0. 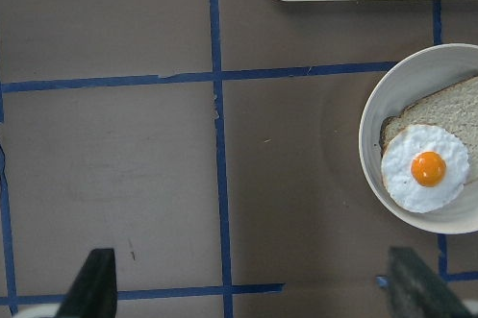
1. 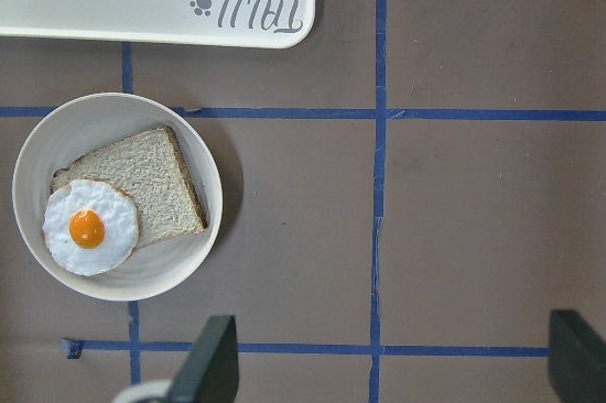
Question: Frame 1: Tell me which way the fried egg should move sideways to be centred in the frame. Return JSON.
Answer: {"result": "right"}

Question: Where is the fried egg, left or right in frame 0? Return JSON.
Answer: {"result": "right"}

